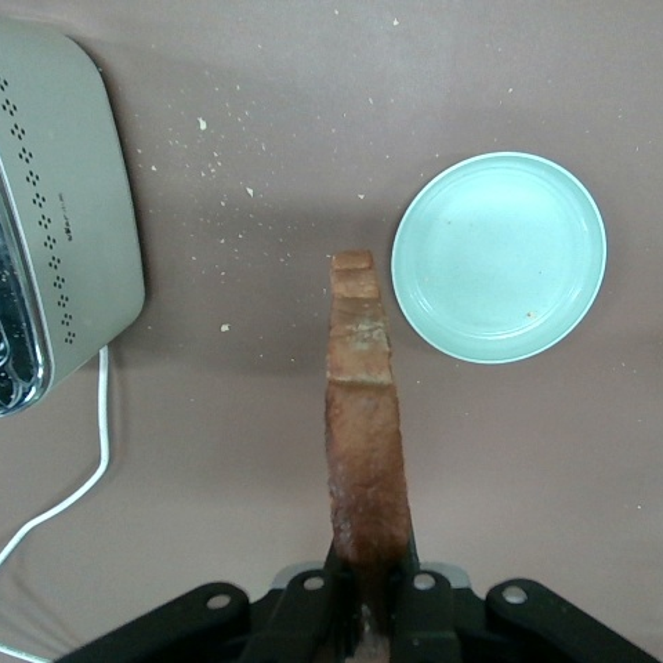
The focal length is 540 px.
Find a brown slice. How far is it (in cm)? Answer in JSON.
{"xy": [365, 449], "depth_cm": 11.4}
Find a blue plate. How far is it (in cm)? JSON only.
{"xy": [499, 256], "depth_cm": 50.5}
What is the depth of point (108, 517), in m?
0.599
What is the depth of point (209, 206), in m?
0.475
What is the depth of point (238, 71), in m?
0.435
